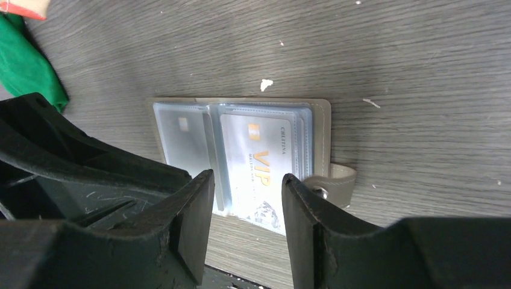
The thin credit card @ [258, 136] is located 3.4 centimetres from the end effector's fingertips.
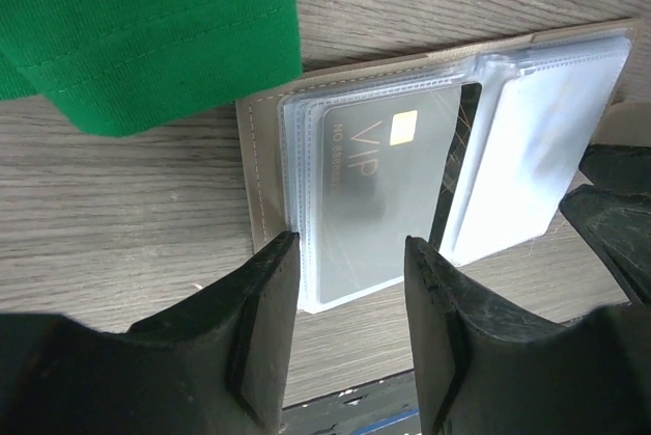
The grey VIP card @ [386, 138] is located 3.7 centimetres from the end effector's fingertips.
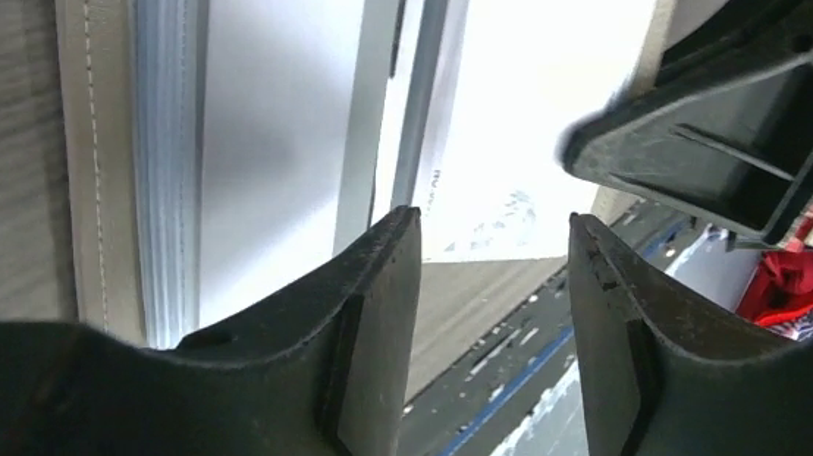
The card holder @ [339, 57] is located 5.1 centimetres from the end effector's fingertips.
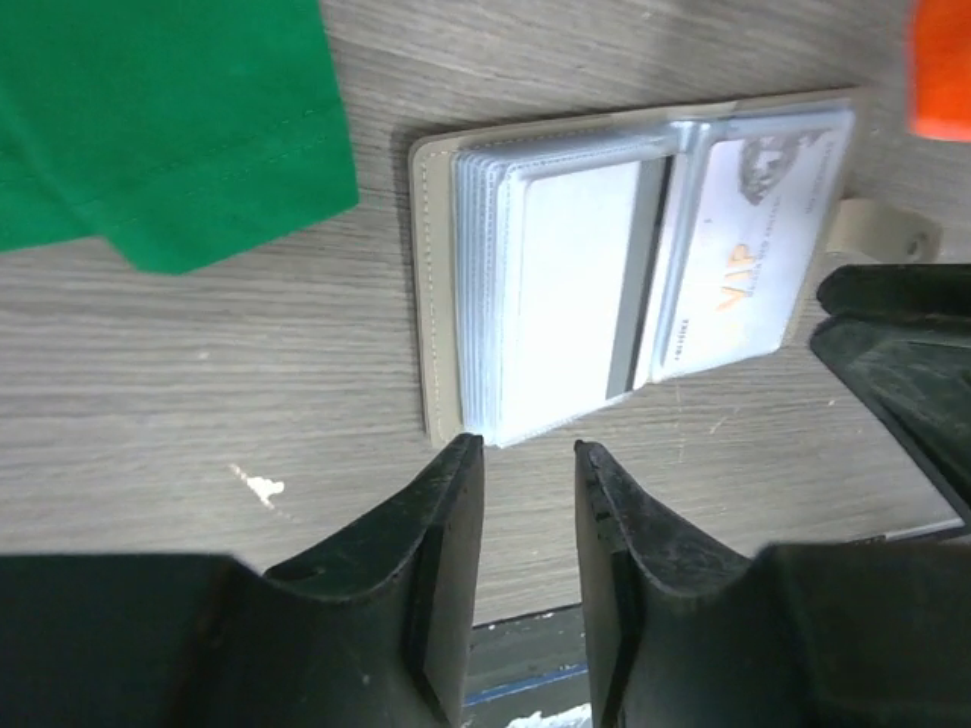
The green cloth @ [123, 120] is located 10.3 centimetres from the end effector's fingertips.
